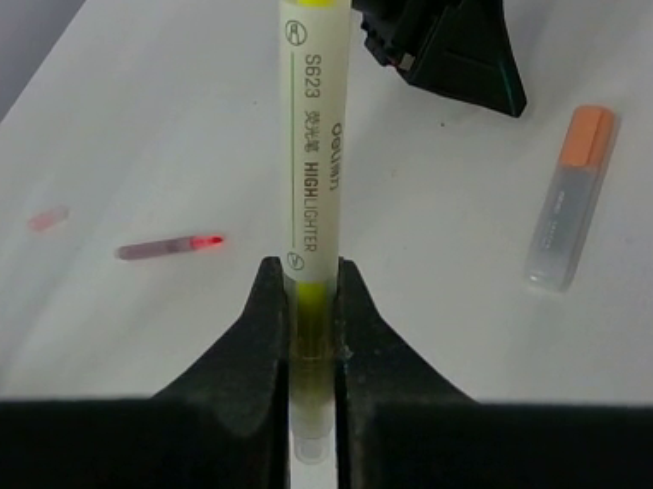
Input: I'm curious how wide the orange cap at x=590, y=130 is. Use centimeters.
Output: Looks like 2.4 cm.
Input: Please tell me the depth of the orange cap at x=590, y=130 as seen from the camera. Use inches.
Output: Around 15.6 in.
